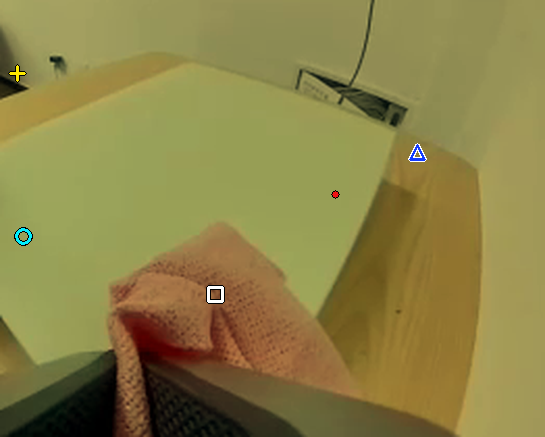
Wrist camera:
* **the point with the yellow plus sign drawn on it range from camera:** 1645 millimetres
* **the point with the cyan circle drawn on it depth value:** 124 millimetres
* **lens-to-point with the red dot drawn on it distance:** 214 millimetres
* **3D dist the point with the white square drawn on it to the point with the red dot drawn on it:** 116 millimetres
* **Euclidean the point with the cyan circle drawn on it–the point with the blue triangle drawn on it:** 457 millimetres
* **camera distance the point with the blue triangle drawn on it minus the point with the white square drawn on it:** 311 millimetres
